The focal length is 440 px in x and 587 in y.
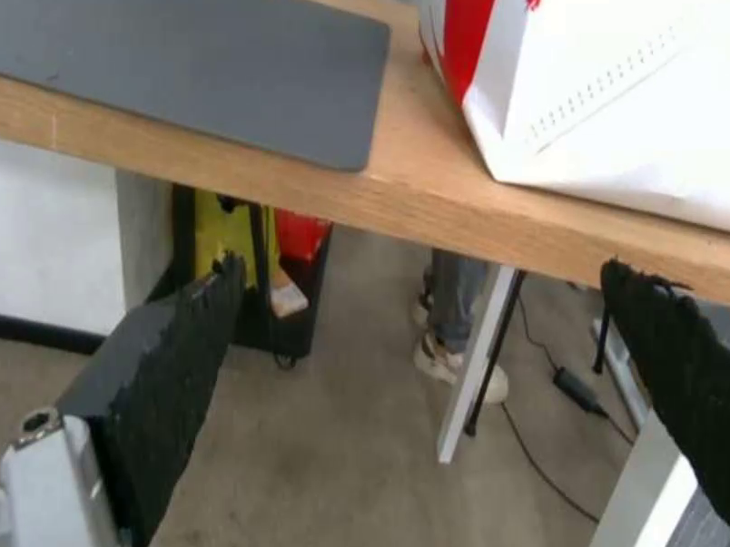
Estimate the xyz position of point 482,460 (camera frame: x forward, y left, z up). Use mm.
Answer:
(1118, -304, -363)

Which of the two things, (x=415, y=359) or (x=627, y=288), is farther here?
(x=415, y=359)

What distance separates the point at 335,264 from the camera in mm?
1550

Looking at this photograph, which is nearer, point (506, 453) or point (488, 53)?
point (488, 53)

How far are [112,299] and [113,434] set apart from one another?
113.5 centimetres

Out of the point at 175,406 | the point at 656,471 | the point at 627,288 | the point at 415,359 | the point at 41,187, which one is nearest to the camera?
the point at 175,406

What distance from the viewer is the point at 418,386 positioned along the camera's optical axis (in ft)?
4.093

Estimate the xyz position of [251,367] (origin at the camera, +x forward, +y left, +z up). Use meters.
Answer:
(1.163, 0.292, -0.184)

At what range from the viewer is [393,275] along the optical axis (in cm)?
158.9

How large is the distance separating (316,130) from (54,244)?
3.390 feet

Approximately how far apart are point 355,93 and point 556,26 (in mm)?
128

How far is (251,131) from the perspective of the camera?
0.684 ft

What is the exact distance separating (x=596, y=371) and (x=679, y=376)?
157.5 centimetres

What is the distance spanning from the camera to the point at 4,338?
1.080 metres

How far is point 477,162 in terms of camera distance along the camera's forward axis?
0.806 feet

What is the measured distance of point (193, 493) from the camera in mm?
911

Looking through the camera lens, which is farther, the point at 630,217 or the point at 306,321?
the point at 306,321

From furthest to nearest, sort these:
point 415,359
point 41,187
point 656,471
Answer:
point 415,359 > point 41,187 > point 656,471

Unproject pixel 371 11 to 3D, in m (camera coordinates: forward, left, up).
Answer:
(0.585, -0.010, 0.263)

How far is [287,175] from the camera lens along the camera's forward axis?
20.7cm

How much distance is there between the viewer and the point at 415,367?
1.296m

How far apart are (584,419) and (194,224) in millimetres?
1210

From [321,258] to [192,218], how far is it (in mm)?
453
